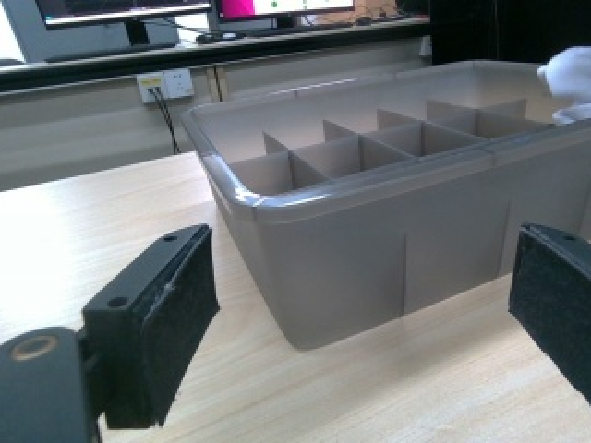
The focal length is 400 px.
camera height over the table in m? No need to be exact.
0.14 meters

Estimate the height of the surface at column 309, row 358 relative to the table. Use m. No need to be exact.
0.00 meters

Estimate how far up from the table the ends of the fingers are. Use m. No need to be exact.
0.08 meters

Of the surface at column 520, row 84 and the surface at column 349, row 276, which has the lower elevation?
the surface at column 349, row 276

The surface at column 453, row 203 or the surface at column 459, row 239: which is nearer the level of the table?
the surface at column 459, row 239

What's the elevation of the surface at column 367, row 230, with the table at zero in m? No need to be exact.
0.06 meters

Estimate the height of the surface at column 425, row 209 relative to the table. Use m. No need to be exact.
0.06 meters

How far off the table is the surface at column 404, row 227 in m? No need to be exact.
0.05 meters

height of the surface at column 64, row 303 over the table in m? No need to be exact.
0.00 meters

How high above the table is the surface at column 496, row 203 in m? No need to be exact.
0.05 meters

